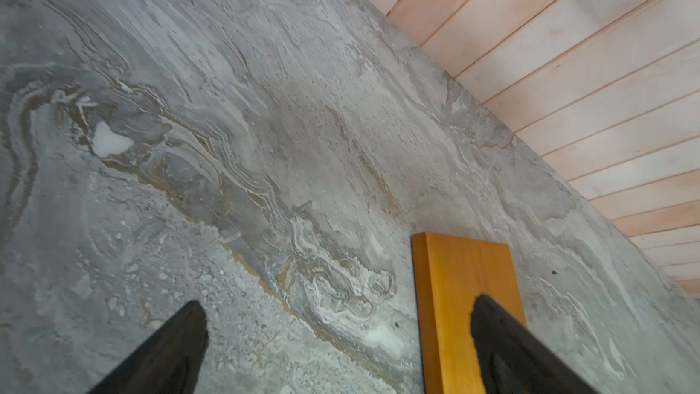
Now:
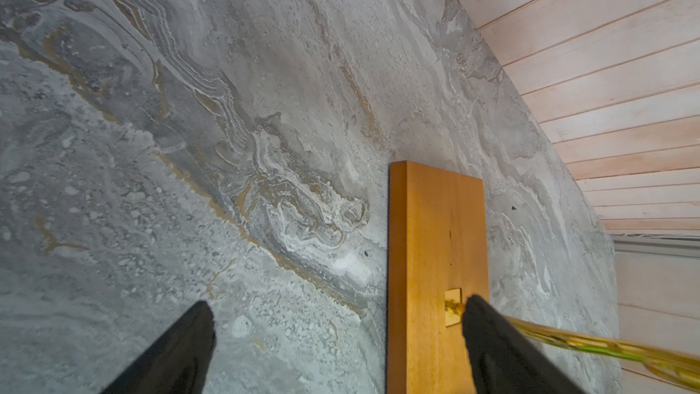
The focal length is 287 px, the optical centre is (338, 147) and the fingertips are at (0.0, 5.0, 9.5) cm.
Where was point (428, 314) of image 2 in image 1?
[467, 389]
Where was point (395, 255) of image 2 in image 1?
[425, 327]
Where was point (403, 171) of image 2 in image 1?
[423, 242]
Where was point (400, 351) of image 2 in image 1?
out of view
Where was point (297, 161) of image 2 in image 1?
[327, 241]
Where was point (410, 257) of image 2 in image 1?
[440, 327]
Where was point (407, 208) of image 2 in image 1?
[430, 278]
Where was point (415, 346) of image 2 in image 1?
out of view
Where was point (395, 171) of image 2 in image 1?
[416, 243]
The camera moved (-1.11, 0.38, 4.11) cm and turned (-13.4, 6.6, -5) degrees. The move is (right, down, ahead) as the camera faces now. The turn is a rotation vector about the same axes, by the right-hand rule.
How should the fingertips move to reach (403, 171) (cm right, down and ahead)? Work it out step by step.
In image 1: (423, 242)
Lens distortion: small
Corrected for the turn = (423, 242) rotated by (13.4, -6.6, 5) degrees = (380, 175)
Disparity in x = 380 - 403 = -23 px
Pixels from centre = 380 - 338 = 42 px
Depth = (focal length * move right - pixels from centre * move ahead) / disparity = (287 * (-1.11) - 42 * 4.11) / (-23) = (-318.57 - 172.62) / (-23) = -491.19 / (-23) = 21.4 cm
Right of the camera = (x - centre x) * depth / focal length = (403 - 338) * 21.4 / 287 = 4.8 cm
Down from the camera = (y - centre y) * depth / focal length = (171 - 147) * 21.4 / 287 = 1.8 cm
From the fingertips = (right, down, depth) - fingertips = (4.8, 1.8, 21.4) - (0.0, 5.0, 9.5) = (4.8, -3.2, 11.9) cm
Between the fingers? no
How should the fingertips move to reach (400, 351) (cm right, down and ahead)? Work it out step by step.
In image 1: out of view, so can't triangulate
Depth by eye ≈ 19.7 cm
Right of the camera ≈ 4.3 cm
Down from the camera ≈ 13.1 cm
From the fingertips = (right, down, depth) - fingertips = (4.3, 13.1, 19.7) - (0.0, 5.0, 9.5) = (4.3, 8.1, 10.2) cm
Between the fingers? no
